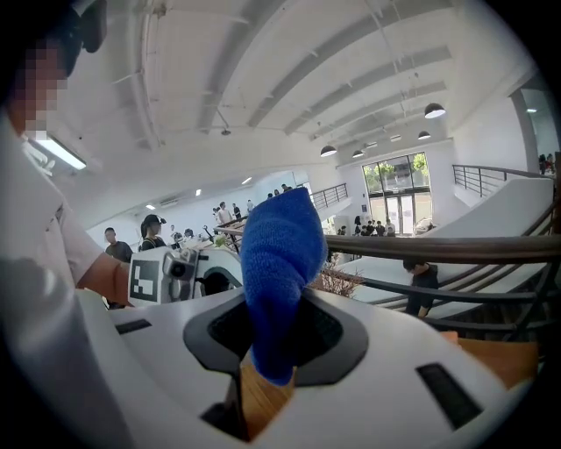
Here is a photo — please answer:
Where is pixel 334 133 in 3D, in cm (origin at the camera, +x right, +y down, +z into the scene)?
(237.9, -394.7, 498.8)

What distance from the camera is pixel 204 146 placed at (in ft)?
10.037

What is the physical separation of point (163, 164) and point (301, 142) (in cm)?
490.5

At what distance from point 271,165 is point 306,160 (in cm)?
176.9

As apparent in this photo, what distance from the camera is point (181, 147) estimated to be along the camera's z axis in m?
2.695

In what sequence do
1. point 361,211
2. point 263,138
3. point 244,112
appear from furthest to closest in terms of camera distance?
point 361,211, point 263,138, point 244,112

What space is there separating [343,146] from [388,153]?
232.3cm

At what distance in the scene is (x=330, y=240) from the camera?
0.618 m

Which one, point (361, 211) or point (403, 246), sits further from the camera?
point (361, 211)

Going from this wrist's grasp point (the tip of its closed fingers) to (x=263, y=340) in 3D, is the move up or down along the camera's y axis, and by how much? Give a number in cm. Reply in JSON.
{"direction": "down", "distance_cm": 3.5}

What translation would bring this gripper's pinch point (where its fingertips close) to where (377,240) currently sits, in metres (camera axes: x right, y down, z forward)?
(0.385, 0.017, 0.342)

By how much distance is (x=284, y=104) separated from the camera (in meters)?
2.923

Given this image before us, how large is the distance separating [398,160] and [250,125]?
676.3 cm

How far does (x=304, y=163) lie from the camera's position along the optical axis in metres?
5.196

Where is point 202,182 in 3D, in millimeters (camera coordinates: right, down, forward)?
(-2123, -1092, 3240)

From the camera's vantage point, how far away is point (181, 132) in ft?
8.377

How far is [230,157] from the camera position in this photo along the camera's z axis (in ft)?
11.636

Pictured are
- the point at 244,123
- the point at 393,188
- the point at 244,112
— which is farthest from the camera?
the point at 393,188

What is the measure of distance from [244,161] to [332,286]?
4221 mm

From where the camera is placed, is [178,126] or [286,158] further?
[286,158]

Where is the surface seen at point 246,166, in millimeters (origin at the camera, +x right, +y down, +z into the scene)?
(-1058, -1767, 3882)

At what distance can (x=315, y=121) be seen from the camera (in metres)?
3.918

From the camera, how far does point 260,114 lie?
312.5 centimetres

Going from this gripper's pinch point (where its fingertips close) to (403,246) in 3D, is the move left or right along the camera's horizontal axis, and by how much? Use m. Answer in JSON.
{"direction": "right", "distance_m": 0.440}

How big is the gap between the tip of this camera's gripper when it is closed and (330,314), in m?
0.052

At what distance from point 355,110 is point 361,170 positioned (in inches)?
142.83
